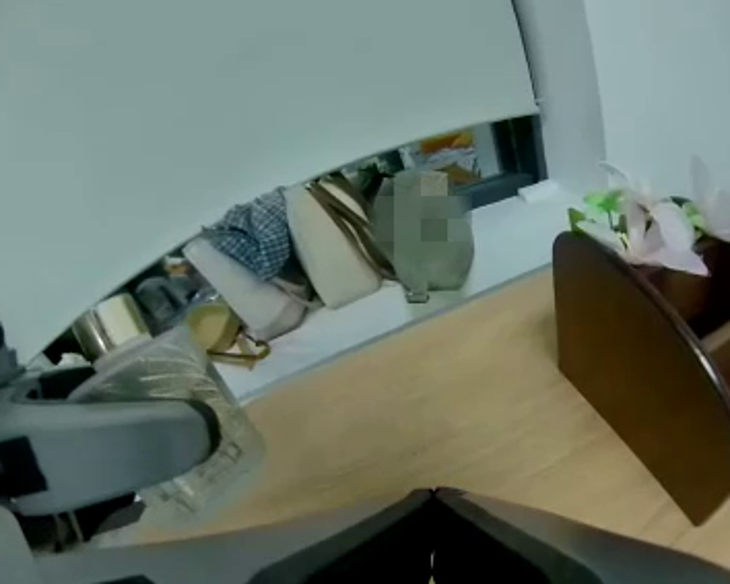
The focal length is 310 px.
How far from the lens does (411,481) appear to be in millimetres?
198

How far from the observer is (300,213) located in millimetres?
585

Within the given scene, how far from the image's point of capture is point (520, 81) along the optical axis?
0.663 meters

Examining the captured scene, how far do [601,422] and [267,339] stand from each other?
2.012 feet

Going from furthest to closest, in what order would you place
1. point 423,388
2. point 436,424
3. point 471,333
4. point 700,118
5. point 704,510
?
1. point 700,118
2. point 471,333
3. point 423,388
4. point 436,424
5. point 704,510

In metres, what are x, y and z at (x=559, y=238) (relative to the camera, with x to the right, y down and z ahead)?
(0.112, -0.035, 0.159)

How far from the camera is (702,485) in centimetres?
7.7

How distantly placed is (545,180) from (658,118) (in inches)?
14.14

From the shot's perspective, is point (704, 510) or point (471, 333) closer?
point (704, 510)

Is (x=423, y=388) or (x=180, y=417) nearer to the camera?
(x=180, y=417)

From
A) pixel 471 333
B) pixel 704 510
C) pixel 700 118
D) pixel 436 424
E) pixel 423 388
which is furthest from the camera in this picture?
pixel 700 118

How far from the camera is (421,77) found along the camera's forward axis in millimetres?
658

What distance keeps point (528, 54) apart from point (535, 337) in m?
0.799

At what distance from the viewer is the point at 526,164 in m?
0.864

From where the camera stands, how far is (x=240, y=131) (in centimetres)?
67.6

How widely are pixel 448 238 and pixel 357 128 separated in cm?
36.7

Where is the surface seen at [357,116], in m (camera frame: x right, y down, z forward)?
(-0.029, -0.402, 0.688)

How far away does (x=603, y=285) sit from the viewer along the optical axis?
0.131m

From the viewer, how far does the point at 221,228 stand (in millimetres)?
598

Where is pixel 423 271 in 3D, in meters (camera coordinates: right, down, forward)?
(0.103, -0.038, 0.547)

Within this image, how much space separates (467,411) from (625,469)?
0.126 m

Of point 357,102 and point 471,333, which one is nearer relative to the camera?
point 471,333

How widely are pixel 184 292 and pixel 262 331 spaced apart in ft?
2.890
